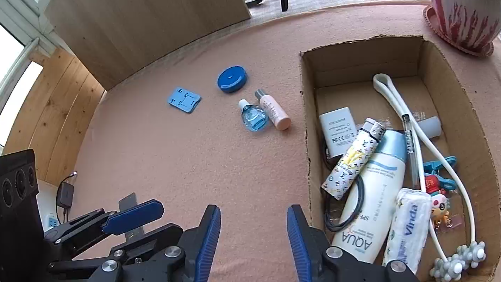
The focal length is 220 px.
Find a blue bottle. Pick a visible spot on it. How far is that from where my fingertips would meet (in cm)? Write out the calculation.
Where the fingertips would meet: pixel (254, 215), depth ~ 12.9 cm
Blue bottle: pixel (254, 117), depth ~ 27.3 cm
Forward = object depth - fingertip depth = 27.3 - 12.9 = 14.4 cm
Right of the fingertips ~ 0.1 cm
Down from the fingertips ~ -8.4 cm
Total distance = sqrt(forward**2 + right**2 + down**2) = sqrt(14.4**2 + 0.1**2 + (-8.4)**2) = 16.7 cm
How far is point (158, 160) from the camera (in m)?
0.342
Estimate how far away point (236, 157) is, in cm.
28.0
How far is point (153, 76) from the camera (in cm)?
48.3
